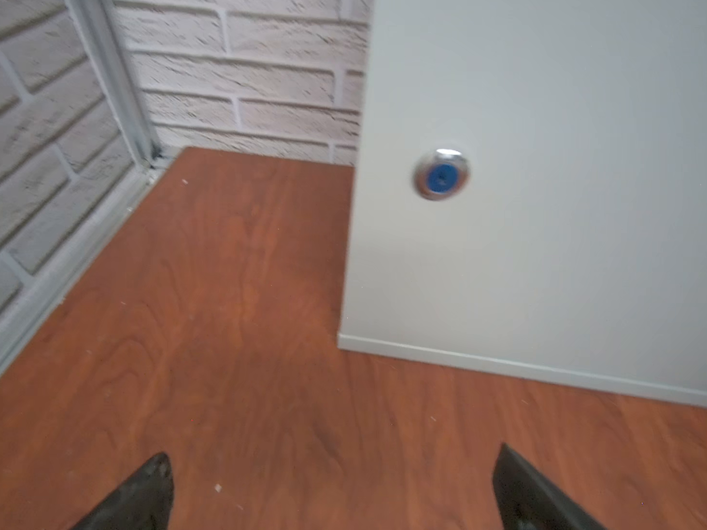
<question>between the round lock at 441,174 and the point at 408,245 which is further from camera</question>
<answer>the point at 408,245</answer>
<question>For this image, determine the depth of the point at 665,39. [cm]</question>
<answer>12.6 cm</answer>
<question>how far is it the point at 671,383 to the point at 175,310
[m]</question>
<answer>0.433 m</answer>
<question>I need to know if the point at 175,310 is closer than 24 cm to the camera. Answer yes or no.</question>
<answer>no</answer>
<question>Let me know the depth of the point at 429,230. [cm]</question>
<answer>19.3 cm</answer>
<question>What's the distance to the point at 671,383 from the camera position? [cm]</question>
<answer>27.4 cm</answer>
